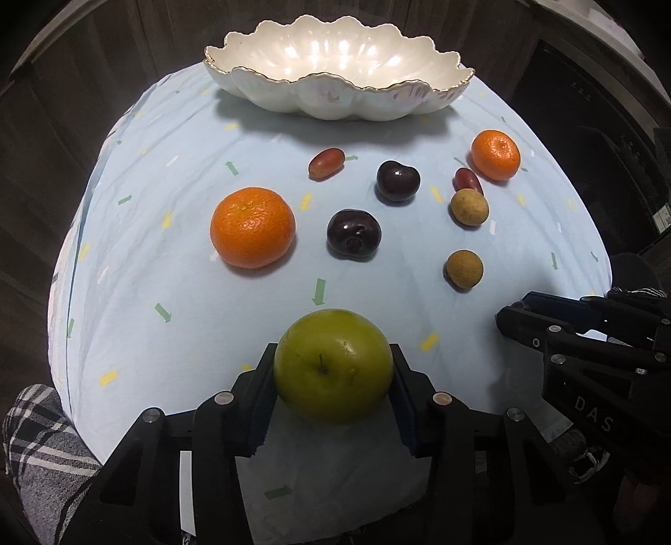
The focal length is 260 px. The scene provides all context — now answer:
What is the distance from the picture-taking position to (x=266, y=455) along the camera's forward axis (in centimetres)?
10.4

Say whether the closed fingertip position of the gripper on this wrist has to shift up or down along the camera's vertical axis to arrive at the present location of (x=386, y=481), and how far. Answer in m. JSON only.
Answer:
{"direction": "down", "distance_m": 0.065}

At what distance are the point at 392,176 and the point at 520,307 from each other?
4.62 inches

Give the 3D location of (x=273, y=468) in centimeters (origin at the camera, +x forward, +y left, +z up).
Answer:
(10.1, 2.9, -9.0)

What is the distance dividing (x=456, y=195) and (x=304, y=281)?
0.387ft

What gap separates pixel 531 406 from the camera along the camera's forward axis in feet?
0.381

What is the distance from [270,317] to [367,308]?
5.2cm

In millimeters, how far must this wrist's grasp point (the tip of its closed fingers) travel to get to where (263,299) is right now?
46

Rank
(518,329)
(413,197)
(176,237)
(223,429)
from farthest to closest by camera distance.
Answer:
(413,197), (176,237), (518,329), (223,429)

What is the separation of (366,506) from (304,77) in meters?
0.251

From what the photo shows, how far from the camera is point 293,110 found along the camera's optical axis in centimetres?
18.3

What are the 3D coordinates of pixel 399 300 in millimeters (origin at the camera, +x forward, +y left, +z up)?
(140, -37, -9)

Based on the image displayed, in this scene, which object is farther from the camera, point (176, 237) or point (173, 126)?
point (173, 126)

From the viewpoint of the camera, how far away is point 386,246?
0.153m

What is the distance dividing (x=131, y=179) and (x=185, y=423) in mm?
219

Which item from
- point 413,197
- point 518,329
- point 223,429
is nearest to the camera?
point 223,429

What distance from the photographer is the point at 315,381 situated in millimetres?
86

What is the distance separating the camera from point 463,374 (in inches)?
4.89

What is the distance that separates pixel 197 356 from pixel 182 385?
0.019 metres

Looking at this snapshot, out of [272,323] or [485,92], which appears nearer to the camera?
[272,323]

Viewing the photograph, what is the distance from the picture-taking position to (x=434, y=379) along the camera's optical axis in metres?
0.123

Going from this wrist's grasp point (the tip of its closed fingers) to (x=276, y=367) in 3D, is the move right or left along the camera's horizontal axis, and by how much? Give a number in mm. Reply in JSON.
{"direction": "left", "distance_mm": 22}

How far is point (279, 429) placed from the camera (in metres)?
0.110

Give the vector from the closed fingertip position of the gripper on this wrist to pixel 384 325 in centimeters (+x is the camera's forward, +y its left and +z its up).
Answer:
(0.4, -2.8, 1.3)

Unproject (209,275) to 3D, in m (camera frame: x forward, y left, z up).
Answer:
(0.139, 0.072, 0.006)

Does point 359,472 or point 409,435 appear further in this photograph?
point 359,472

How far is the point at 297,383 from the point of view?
0.088 metres
